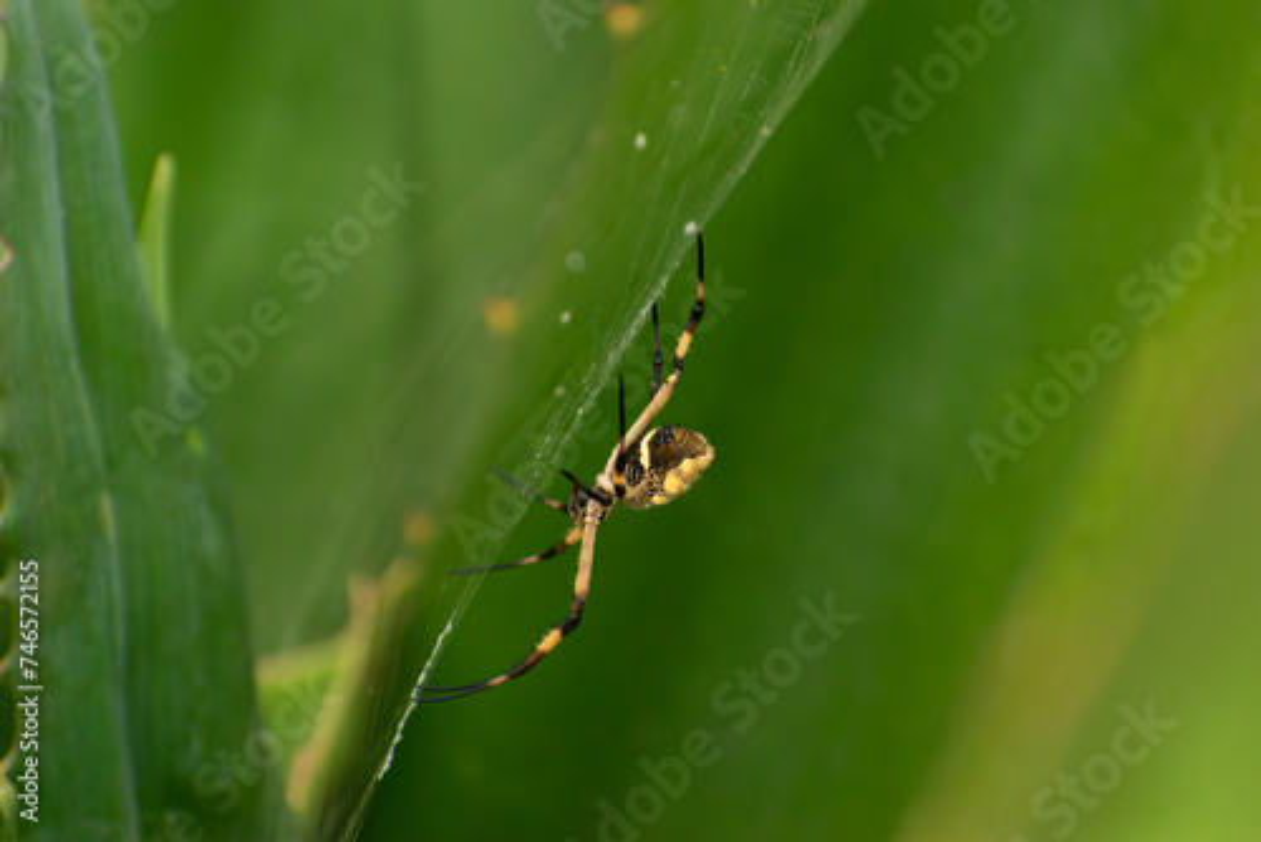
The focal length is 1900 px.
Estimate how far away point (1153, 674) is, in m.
0.166
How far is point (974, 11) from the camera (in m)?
0.163
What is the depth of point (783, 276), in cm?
16.7
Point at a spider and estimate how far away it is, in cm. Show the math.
Position in the image: (619, 482)
Edges: (447, 699), (699, 235)
Apparent span = √((699 − 447)² + (699 − 235)²) = 528 px
Physical span ≈ 5.2 cm
Distance = focal length × physical span ÷ apparent span = 1900 × 5.2 ÷ 528 = 18.7 cm
